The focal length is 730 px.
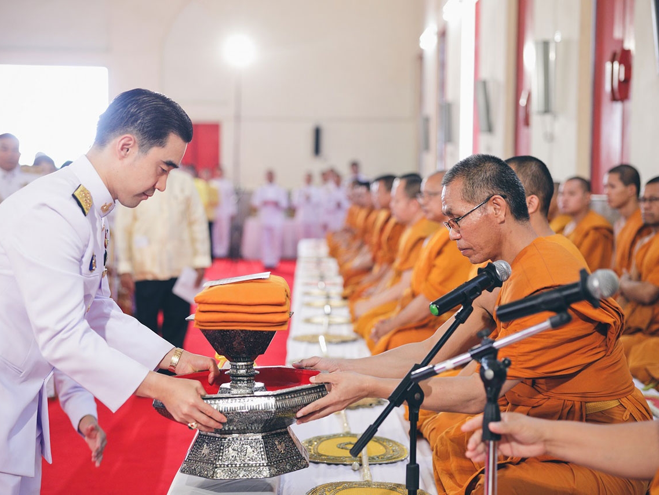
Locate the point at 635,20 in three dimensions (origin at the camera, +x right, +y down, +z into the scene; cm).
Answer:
(234, -173, 563)

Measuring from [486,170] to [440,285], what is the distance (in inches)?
70.4

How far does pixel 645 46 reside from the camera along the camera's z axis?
17.9 feet

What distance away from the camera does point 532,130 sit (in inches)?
316

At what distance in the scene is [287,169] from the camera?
16.2 m

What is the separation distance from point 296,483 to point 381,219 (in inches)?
194

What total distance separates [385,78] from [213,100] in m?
3.81

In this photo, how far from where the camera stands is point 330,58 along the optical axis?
52.9 ft

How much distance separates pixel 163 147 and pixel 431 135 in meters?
12.9

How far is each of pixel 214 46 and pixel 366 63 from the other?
10.9 feet

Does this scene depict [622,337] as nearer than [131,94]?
No

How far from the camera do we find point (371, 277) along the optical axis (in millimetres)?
6815

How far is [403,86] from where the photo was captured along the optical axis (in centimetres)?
1621

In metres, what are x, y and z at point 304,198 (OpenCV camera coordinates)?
(-0.52, -1.02, 15.26)

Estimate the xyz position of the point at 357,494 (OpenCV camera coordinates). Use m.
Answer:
(0.08, 0.71, 2.10)

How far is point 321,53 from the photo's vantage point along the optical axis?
52.9ft

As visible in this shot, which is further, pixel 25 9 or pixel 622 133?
pixel 25 9

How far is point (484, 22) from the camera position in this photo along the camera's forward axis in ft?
33.3

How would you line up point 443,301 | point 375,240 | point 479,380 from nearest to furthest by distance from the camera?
point 443,301
point 479,380
point 375,240

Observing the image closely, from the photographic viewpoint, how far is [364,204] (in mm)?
10142

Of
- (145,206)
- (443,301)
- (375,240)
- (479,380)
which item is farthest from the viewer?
(375,240)

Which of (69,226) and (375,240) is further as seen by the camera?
(375,240)

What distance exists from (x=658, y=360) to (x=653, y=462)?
2767 mm
